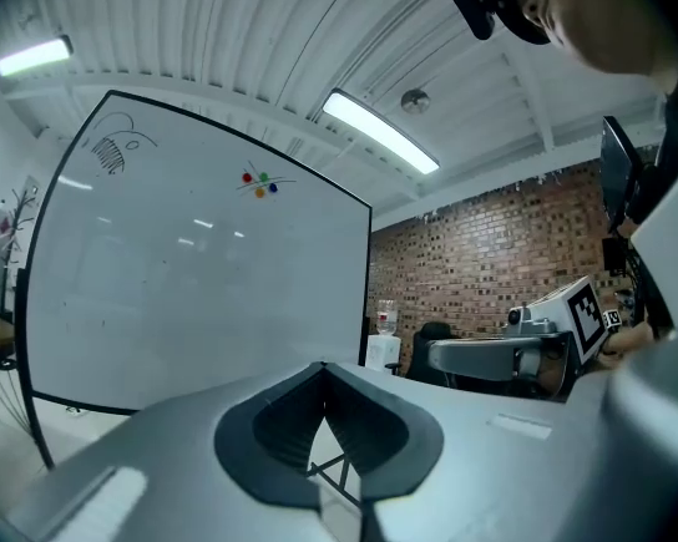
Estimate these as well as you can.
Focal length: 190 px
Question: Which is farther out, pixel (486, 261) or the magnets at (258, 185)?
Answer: Pixel (486, 261).

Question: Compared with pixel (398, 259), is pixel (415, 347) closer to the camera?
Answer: Yes.

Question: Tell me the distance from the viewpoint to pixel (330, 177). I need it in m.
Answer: 2.51 metres.

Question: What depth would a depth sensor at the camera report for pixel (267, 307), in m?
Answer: 0.56 metres.

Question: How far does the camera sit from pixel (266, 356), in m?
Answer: 0.54 metres.

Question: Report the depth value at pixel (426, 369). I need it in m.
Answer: 1.75 metres.

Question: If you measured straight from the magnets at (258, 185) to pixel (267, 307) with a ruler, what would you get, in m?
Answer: 0.40 metres.

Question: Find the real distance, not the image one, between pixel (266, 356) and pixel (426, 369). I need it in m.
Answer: 1.83 metres.

